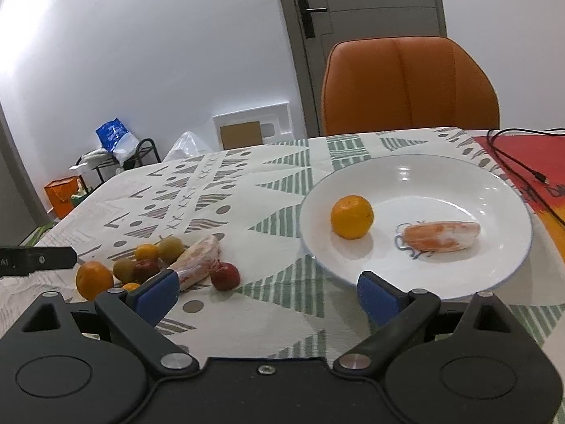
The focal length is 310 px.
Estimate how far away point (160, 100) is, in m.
1.774
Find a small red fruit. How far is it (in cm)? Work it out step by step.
Location: (225, 278)
Edges: (215, 287), (236, 267)
Size in the image = √((236 − 215)² + (287 − 267)²) = 29 px
Real size ≈ 2.5 cm
Distance from the camera = focal length × real size / size in the image = 310 × 2.5 / 29 = 26.7 cm
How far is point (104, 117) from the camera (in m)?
1.884
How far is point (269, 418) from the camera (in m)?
0.042
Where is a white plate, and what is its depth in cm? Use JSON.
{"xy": [405, 188], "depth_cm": 29.6}
